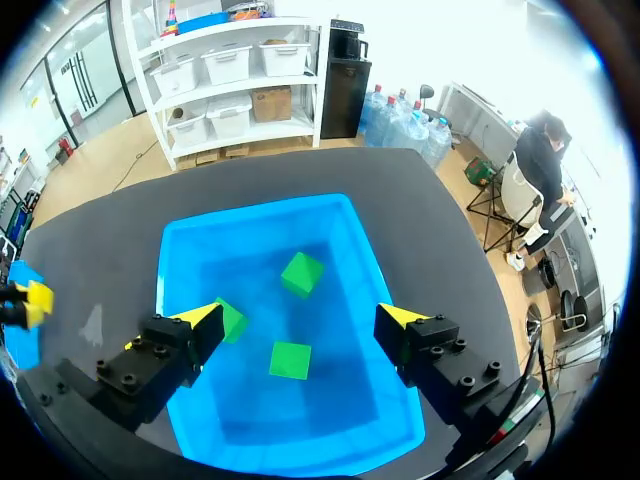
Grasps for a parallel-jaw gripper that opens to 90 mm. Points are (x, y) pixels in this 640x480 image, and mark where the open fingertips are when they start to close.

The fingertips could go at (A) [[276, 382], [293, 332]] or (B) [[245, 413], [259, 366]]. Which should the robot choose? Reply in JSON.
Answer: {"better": "A", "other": "finger_hits_object"}

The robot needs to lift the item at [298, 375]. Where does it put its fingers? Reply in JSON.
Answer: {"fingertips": [[262, 354], [320, 363]]}

